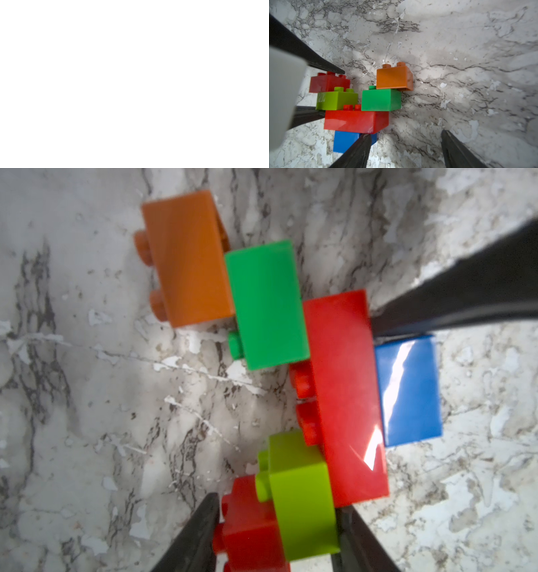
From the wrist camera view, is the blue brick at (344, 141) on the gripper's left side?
yes
